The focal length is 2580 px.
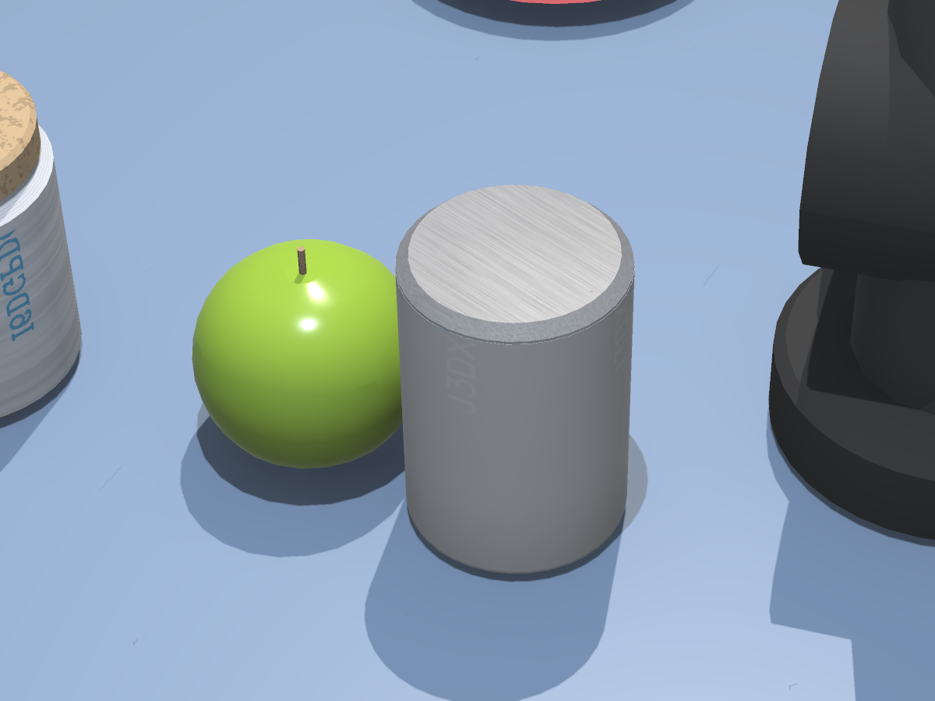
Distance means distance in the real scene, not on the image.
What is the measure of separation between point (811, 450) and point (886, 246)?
0.092 metres

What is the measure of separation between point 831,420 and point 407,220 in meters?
0.209

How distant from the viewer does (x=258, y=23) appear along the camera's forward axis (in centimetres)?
107.8

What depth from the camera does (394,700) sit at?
2.647 feet

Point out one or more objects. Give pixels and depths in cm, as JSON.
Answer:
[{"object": "can", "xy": [515, 376], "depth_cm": 78.1}]

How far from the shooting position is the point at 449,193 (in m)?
0.992

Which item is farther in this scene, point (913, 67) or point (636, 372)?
point (636, 372)

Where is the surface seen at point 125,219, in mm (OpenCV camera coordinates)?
(-131, -50, 984)

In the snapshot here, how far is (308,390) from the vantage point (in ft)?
2.740

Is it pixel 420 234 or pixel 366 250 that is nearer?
pixel 420 234

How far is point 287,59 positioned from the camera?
1.059m

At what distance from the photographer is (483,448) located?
31.62 inches

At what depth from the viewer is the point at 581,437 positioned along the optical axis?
806mm

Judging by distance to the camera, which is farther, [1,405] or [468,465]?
[1,405]

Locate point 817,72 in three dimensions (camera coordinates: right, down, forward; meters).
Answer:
(0.142, -0.113, 1.045)

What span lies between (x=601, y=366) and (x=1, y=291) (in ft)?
0.691

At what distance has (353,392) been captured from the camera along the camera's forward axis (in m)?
0.839

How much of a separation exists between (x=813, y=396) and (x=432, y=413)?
13.4 centimetres
